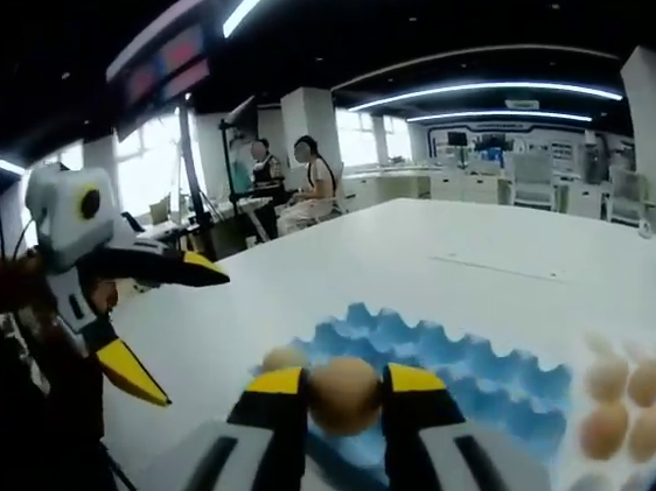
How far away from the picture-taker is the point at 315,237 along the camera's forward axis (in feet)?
2.19

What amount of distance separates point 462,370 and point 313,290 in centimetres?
26.7

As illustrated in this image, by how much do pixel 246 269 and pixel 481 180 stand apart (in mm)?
2371

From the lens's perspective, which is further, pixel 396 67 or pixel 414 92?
pixel 414 92

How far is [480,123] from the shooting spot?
16.639 feet

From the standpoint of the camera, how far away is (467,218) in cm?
64.6

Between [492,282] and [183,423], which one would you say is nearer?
[183,423]

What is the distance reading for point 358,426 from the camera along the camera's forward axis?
9.0 centimetres

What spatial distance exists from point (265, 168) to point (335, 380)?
2.87 metres

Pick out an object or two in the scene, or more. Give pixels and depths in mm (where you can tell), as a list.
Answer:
- smooth tan egg (343, 394): 92 mm
- blue moulded egg tray (482, 374): 148 mm
- white tray (577, 469)

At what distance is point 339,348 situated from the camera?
21.4 centimetres

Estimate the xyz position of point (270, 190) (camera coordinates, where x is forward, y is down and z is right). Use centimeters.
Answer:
(239.9, -55.6, -58.9)

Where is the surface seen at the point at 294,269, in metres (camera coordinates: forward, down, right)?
(0.473, 0.048, -0.065)

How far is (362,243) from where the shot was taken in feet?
1.86

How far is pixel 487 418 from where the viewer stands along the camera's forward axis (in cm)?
10.8

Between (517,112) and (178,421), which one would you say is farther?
(517,112)

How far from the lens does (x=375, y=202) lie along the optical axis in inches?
123.76

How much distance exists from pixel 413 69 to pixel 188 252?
4620mm
